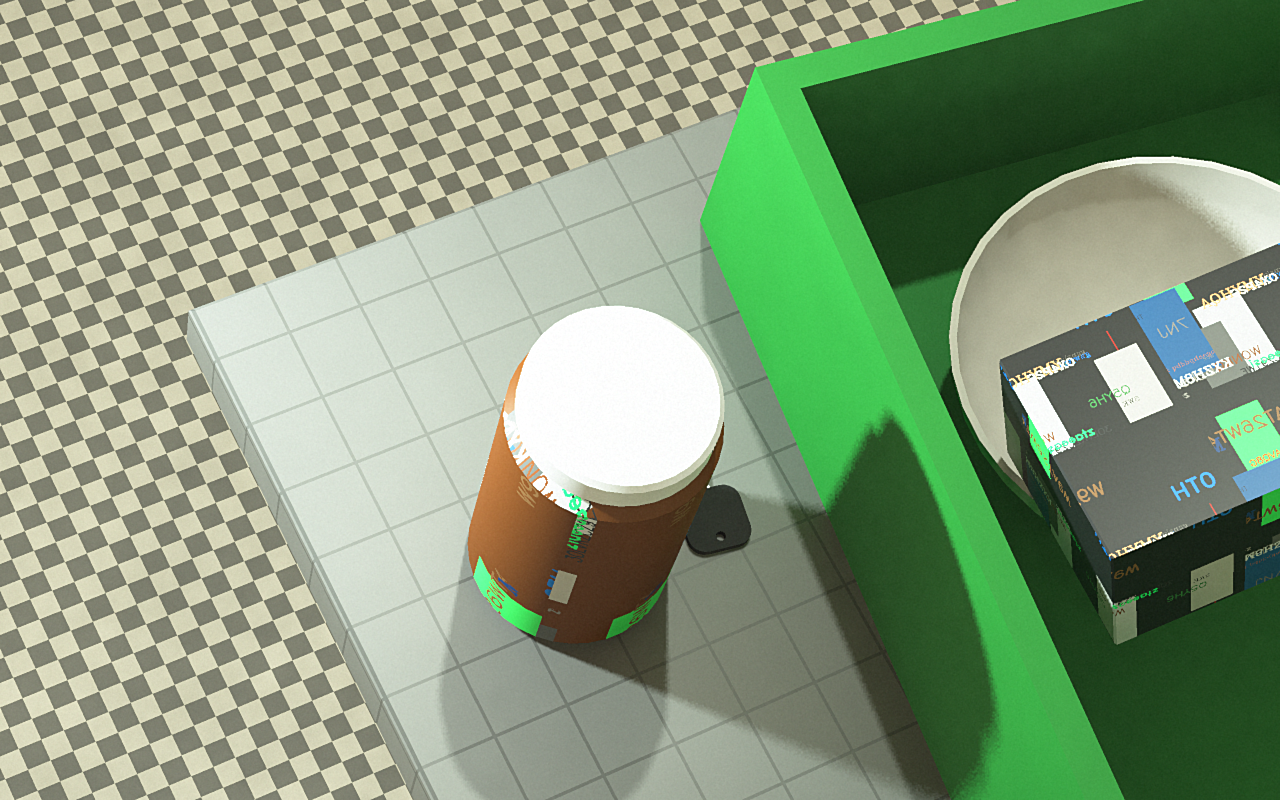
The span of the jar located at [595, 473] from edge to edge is 7.7 cm.
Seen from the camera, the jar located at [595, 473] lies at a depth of 108.9 cm.
